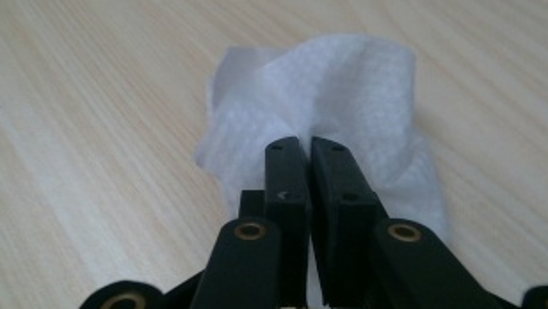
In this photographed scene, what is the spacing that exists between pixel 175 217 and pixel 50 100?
7.3 centimetres

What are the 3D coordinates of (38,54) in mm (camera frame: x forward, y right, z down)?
(160, -101, -43)

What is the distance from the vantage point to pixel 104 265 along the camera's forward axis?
0.414ft

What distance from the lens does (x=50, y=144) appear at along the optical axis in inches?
5.66

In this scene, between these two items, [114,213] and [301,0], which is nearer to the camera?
[114,213]

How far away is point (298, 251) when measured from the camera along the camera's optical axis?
0.08 meters

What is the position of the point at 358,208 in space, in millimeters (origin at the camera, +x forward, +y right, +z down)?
(74, 16, 10)

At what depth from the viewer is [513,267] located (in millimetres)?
120

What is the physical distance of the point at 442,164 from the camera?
0.424ft

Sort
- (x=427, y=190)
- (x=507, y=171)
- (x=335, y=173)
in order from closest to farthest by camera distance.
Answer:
1. (x=335, y=173)
2. (x=427, y=190)
3. (x=507, y=171)

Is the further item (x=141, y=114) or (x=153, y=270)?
(x=141, y=114)

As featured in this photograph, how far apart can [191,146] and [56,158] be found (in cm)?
5.2

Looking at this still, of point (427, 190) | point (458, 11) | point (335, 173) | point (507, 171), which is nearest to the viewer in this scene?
point (335, 173)

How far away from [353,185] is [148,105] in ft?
0.32

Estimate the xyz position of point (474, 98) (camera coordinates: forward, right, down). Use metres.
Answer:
(0.141, 0.073, -0.020)

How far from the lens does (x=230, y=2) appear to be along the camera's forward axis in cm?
16.5

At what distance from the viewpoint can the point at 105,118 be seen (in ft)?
0.48

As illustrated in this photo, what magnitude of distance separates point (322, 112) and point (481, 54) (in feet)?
0.25

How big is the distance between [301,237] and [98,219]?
8.6 centimetres

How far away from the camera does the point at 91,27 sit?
16.4 centimetres

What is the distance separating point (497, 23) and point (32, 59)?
7.54 inches

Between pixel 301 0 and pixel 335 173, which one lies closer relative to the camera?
pixel 335 173

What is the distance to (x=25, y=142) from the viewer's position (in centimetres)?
14.5
